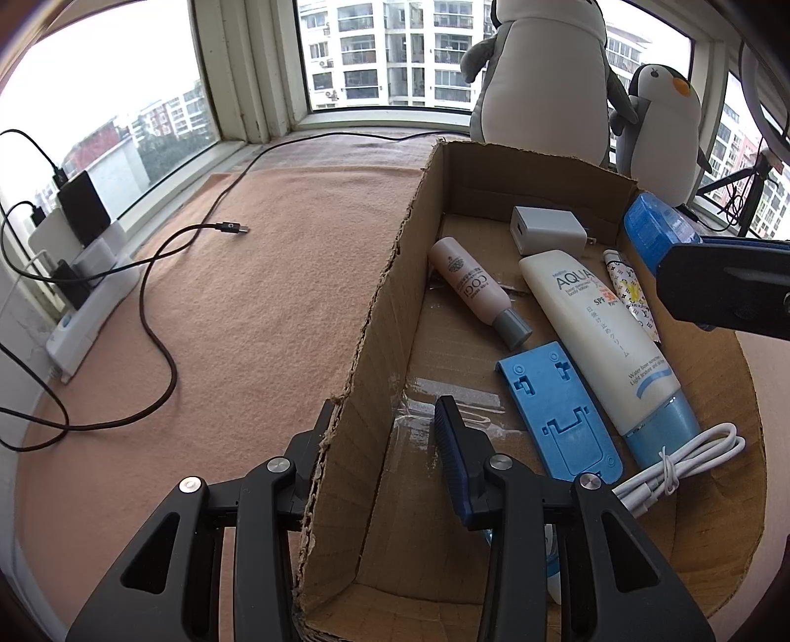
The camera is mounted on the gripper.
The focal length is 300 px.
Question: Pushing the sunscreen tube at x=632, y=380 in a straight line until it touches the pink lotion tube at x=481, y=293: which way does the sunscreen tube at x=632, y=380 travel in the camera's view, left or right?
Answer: left

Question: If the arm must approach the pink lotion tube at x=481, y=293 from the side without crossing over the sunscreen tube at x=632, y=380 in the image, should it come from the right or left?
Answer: left

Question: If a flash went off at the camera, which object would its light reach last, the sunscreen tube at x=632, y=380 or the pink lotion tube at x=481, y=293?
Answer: the pink lotion tube

